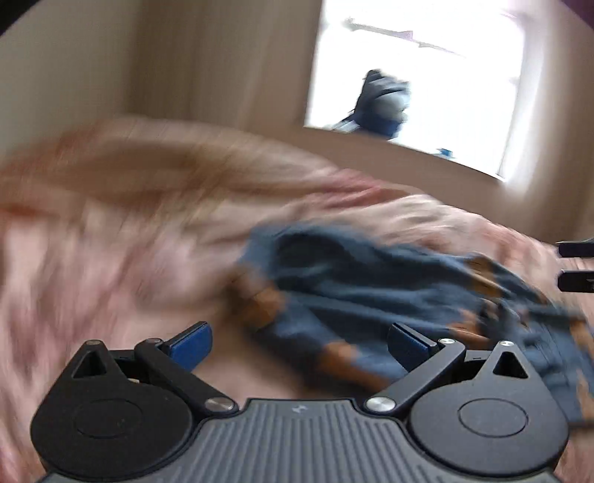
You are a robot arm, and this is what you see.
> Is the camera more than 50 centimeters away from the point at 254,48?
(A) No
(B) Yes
(B) Yes
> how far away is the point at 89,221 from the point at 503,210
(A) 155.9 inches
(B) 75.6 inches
(B) 75.6 inches
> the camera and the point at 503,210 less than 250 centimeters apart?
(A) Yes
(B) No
(A) Yes
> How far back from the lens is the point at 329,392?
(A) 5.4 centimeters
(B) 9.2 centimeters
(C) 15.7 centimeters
(C) 15.7 centimeters
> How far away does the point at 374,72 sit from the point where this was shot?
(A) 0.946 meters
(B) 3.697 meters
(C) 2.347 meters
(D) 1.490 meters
(D) 1.490 meters
